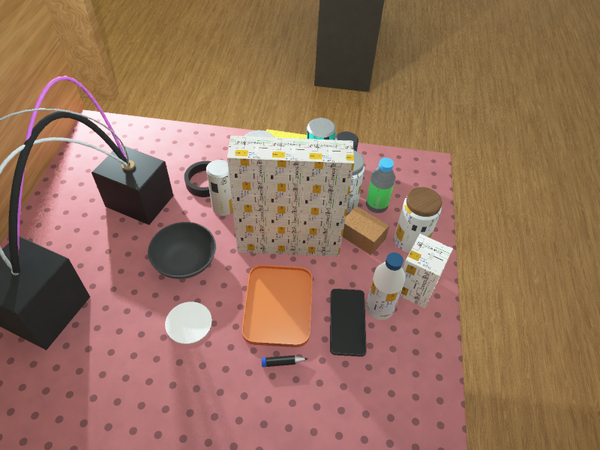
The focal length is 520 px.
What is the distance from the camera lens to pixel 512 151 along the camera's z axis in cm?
252.1

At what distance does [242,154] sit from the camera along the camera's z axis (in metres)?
0.903

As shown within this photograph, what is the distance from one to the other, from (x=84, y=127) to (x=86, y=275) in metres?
0.465

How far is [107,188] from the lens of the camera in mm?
1119

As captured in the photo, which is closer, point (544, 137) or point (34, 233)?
point (34, 233)

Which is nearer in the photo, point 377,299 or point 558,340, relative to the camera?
point 377,299

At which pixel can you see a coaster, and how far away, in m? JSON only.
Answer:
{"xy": [188, 322], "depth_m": 1.014}

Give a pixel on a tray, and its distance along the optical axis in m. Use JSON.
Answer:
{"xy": [277, 306], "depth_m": 1.044}

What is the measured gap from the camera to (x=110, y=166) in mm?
1107

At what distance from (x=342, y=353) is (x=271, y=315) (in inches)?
6.20

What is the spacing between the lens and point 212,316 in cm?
102.8

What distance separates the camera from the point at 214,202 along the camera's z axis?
1151mm

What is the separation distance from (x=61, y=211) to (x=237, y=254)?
16.54 inches

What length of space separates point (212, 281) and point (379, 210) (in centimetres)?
41.0

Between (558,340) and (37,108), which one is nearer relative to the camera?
(37,108)

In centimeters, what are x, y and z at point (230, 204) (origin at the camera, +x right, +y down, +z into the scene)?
(-15.4, -4.6, 115.9)

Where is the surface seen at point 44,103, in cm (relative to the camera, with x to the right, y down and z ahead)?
(-59.4, -28.2, 121.2)

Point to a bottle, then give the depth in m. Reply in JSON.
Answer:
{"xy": [381, 187], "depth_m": 1.134}

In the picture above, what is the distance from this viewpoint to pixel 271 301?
3.446 ft

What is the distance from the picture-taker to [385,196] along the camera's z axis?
1160 mm

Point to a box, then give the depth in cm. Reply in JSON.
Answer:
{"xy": [424, 269], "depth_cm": 96.7}
